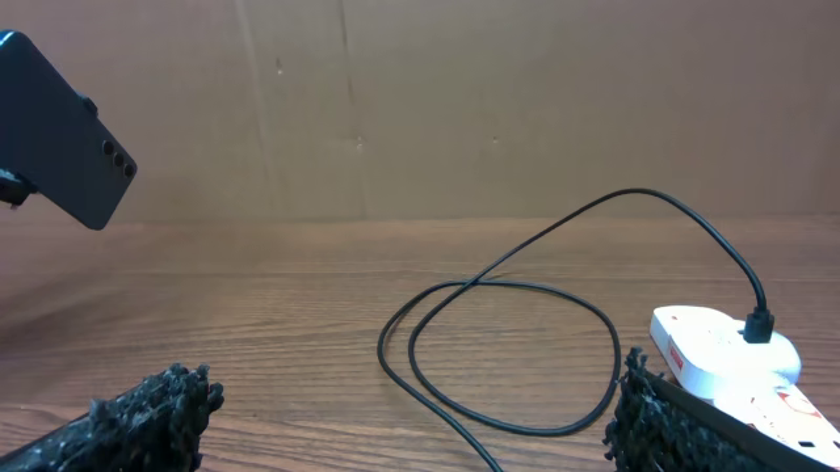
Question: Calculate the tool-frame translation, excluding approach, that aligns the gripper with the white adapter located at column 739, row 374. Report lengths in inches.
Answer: 8 inches right, 5 inches down.

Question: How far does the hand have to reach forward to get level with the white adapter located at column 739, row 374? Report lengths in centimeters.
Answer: 13 centimeters.

